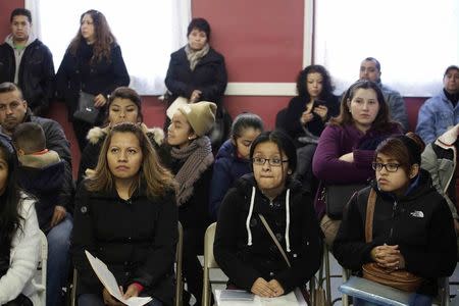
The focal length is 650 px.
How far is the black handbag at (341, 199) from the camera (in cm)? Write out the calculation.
Edge pixels: (325, 186), (365, 186)
Real size ≈ 20.8 cm
Size in pixels = 365 − 325 = 40 px
Distance = focal length × real size ÷ size in pixels = 650 × 20.8 ÷ 40 = 338.0 cm
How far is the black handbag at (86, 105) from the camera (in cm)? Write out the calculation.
Edge pixels: (92, 94), (83, 121)
Real size ≈ 22.9 cm
Size in pixels = √((92 − 83)² + (121 − 94)²) = 28 px
Distance = focal length × real size ÷ size in pixels = 650 × 22.9 ÷ 28 = 531.6 cm
